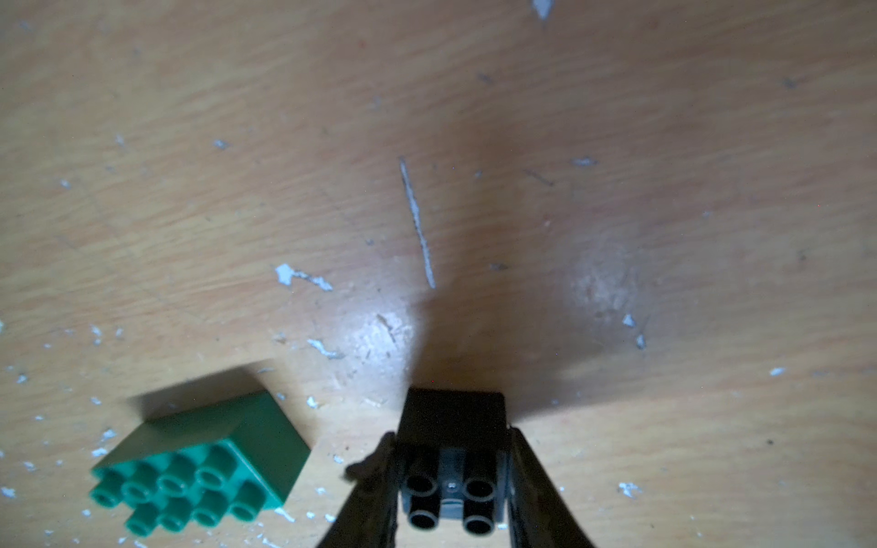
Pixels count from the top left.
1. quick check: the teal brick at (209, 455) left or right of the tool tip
left
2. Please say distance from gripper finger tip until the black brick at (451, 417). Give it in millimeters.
around 12 mm
